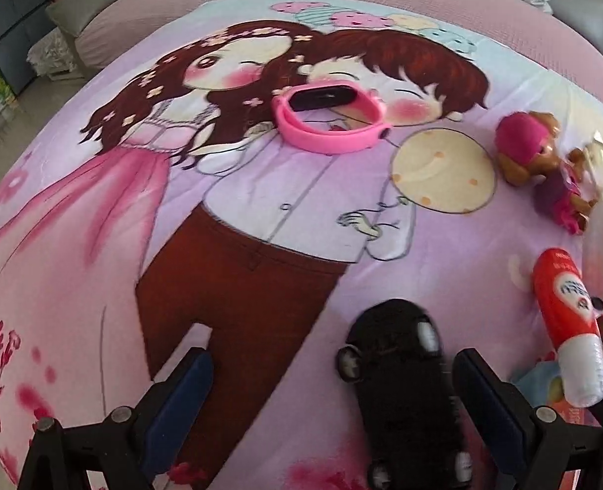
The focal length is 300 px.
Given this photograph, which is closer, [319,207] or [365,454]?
[365,454]

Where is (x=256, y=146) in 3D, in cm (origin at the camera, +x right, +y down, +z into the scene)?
(-2.6, -5.6, 16.5)

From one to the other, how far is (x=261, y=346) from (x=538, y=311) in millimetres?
127

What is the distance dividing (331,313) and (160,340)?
7.4 cm

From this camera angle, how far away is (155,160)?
166mm

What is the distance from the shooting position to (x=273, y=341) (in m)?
0.115

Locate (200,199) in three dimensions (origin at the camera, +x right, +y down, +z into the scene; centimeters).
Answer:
(-5.2, -2.4, 14.8)

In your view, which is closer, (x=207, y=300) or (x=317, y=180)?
(x=207, y=300)

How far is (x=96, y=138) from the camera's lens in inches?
7.43

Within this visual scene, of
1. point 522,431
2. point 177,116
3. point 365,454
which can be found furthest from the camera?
point 177,116

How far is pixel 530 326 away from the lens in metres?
0.105

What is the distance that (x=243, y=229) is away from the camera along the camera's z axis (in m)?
0.138

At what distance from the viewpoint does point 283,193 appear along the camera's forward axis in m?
0.147

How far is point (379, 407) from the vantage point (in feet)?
0.289

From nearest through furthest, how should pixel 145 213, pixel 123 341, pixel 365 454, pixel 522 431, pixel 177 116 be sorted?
pixel 522 431 → pixel 365 454 → pixel 123 341 → pixel 145 213 → pixel 177 116

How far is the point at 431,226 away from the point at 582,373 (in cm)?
9.4

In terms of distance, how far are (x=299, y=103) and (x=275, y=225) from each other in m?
0.084

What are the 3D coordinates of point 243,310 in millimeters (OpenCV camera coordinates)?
(-24, 26, 121)

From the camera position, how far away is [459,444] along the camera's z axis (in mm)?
71

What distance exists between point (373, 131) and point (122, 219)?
0.469ft

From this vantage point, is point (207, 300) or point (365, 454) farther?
point (207, 300)

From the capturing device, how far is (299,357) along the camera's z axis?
0.363ft

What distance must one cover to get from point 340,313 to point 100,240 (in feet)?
0.434
